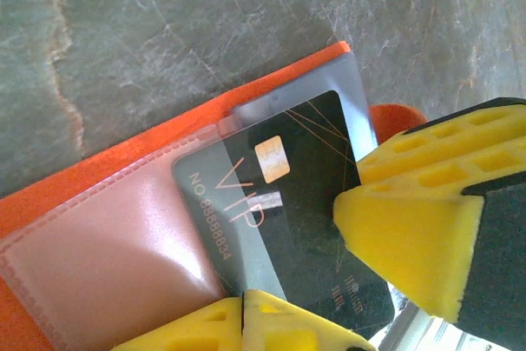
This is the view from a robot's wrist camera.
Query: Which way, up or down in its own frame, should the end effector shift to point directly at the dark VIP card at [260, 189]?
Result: Up.
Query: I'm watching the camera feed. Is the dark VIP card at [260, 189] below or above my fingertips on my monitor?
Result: Above.
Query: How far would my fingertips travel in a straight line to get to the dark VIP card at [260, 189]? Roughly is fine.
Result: 3 cm.
